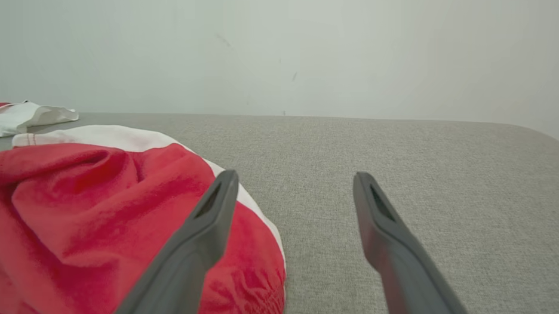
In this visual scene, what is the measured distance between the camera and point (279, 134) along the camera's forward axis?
379 millimetres

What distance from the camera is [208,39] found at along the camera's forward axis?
650 millimetres

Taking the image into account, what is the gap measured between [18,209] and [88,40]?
673mm

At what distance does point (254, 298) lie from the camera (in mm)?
154

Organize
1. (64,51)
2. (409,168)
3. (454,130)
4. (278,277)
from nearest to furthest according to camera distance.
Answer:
(278,277)
(409,168)
(454,130)
(64,51)

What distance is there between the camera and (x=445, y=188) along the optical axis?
0.270 metres

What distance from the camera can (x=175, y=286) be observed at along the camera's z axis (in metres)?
0.067

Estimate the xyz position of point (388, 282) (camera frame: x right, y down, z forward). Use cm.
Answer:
(2.8, 3.2, 7.6)

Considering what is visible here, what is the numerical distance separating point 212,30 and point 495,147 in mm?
574

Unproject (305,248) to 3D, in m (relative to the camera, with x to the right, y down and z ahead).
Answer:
(0.019, 0.066, 0.216)

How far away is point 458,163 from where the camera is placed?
30.7cm

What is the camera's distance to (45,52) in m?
0.743

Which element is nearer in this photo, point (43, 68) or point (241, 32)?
point (241, 32)

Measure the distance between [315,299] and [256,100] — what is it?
574 mm

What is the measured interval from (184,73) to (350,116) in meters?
0.409

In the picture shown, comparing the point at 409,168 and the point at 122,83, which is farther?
the point at 122,83

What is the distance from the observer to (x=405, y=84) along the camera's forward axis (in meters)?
0.624

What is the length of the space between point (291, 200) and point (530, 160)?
0.938 ft

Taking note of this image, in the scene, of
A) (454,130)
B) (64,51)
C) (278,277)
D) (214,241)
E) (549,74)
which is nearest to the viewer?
(214,241)

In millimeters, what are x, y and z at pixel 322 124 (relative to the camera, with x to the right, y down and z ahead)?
(60, -45, 404)

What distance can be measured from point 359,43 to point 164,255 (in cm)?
61.8

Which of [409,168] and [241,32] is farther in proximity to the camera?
[241,32]

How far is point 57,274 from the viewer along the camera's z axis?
0.525ft
